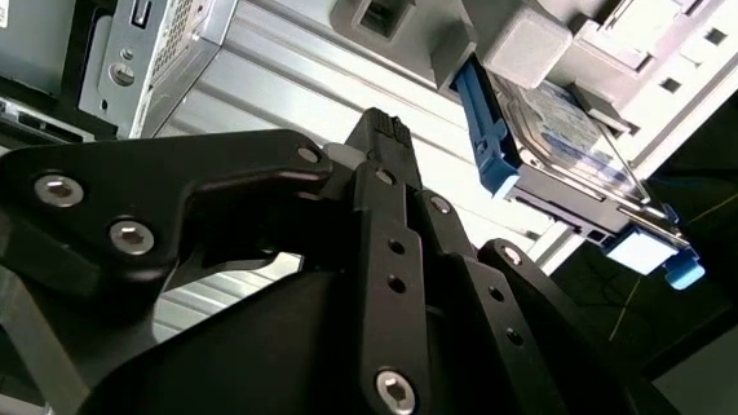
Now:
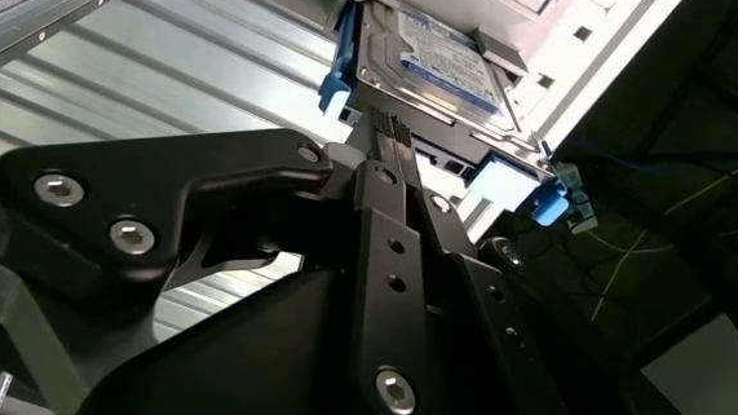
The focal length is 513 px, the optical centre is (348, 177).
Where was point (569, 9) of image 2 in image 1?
[664, 65]
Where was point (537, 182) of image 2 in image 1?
[673, 251]
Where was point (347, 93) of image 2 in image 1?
[517, 177]
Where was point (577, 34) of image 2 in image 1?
[665, 85]
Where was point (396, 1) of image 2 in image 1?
hidden
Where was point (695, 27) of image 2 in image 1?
hidden
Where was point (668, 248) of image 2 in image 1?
hidden
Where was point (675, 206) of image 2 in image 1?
[697, 217]
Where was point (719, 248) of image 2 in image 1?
out of view
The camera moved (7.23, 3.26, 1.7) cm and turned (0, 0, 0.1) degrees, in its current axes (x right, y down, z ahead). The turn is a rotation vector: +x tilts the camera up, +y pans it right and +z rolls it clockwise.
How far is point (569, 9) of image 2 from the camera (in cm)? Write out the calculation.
Same point in image 1: (664, 65)
Lens distortion: small
Corrected for the turn = (664, 65) rotated by (0, 0, -0.1) degrees = (664, 64)
Shift in x = 664 - 569 = 95 px
Pixels from centre = 664 - 348 = 316 px
Depth = (focal length × move right - pixels from centre × move ahead) / shift = (513 × 7.23 - 316 × 1.7) / 95 = (3708.99 - 537.2) / 95 = 3171.79 / 95 = 33.4 cm
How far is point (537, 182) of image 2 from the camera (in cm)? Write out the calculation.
Same point in image 1: (673, 251)
Lens distortion: small
Corrected for the turn = (673, 251) rotated by (0, 0, -0.1) degrees = (673, 250)
Shift in x = 673 - 537 = 136 px
Pixels from centre = 673 - 348 = 325 px
Depth = (focal length × move right - pixels from centre × move ahead) / shift = (513 × 7.23 - 325 × 1.7) / 136 = (3708.99 - 552.5) / 136 = 3156.49 / 136 = 23.2 cm
